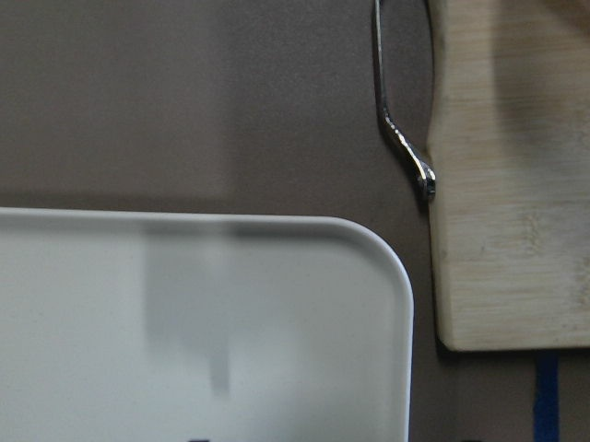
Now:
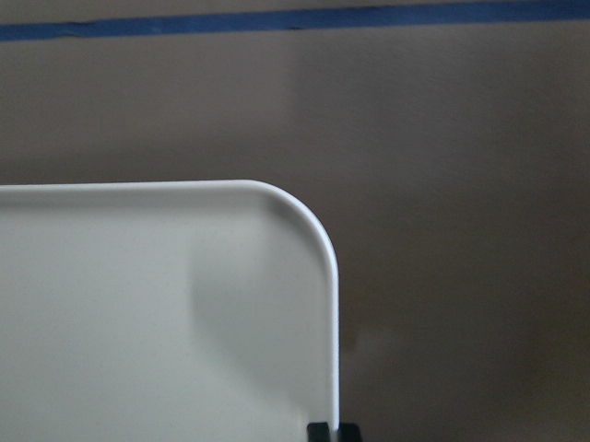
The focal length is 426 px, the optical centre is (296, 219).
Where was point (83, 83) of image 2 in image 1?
out of view
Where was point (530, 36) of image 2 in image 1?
out of view
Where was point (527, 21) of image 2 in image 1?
out of view
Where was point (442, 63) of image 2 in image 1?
out of view
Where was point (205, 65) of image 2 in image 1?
out of view
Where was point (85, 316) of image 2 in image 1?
out of view
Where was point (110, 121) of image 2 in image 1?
out of view
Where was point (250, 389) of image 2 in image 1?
out of view
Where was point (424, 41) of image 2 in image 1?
out of view
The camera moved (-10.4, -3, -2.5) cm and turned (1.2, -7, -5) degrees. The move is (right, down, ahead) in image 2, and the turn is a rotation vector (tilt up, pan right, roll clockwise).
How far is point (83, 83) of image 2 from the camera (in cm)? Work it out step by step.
In image 1: out of view, so can't triangulate
Depth by eye ≈ 25.3 cm
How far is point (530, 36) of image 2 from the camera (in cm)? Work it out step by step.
In image 1: out of view, so can't triangulate
Depth by eye ≈ 20.4 cm
